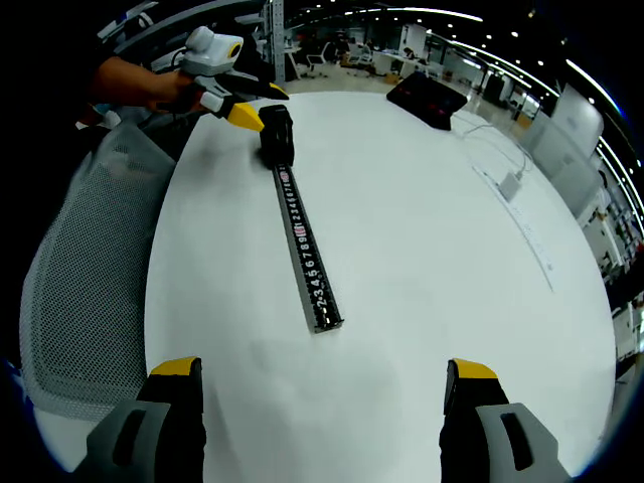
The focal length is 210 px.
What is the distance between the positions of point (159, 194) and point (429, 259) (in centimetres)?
42.8

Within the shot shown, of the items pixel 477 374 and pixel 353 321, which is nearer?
pixel 477 374

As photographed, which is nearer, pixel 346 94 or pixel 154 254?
pixel 154 254

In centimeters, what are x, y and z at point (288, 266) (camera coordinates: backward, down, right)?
(-21.2, 1.1, -3.7)

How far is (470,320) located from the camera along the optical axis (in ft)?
0.61

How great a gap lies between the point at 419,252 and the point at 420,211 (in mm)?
64

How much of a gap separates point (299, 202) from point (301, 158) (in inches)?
4.26

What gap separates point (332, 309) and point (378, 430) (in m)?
0.12

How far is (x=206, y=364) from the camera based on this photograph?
0.16 meters

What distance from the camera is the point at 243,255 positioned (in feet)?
0.71

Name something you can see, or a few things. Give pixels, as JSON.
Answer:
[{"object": "mesh chair", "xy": [79, 292]}]

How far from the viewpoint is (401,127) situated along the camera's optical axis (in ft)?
1.25

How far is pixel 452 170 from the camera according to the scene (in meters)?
0.31

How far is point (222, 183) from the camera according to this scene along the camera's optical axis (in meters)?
0.28

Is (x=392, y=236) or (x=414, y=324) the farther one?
(x=392, y=236)

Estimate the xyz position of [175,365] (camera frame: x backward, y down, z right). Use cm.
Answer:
(-8.2, 5.9, -8.0)

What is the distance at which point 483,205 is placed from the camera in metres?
0.27

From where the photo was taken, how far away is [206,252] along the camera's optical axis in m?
0.22
